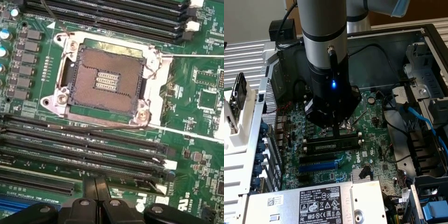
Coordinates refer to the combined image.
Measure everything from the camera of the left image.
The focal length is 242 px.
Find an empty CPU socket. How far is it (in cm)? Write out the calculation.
Pixel: (103, 81)
Endpoints: (74, 75), (141, 87)
Apparent span = √((141 − 74)² + (87 − 75)²) = 68 px
Actual span ≈ 5.9 cm
Distance from the camera = focal length × actual span ÷ apparent span = 242 × 5.9 ÷ 68 = 21.0 cm
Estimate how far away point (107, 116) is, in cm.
21.0
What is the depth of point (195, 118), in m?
0.214
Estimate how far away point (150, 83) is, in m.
0.207
